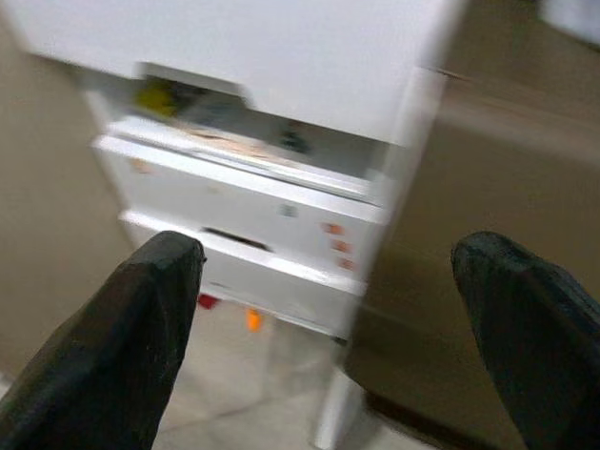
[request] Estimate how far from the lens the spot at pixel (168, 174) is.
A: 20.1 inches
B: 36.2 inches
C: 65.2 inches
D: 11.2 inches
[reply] A
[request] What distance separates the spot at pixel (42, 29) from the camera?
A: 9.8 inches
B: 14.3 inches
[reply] B
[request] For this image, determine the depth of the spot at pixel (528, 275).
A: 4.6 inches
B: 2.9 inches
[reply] B
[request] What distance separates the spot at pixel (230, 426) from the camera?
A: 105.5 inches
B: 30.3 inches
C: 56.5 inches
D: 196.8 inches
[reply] B
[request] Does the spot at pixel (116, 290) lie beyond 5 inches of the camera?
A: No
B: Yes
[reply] A
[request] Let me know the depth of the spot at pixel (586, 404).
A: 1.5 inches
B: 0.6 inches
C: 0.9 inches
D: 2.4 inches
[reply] D
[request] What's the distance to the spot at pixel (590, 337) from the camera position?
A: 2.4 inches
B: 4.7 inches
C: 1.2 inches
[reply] A
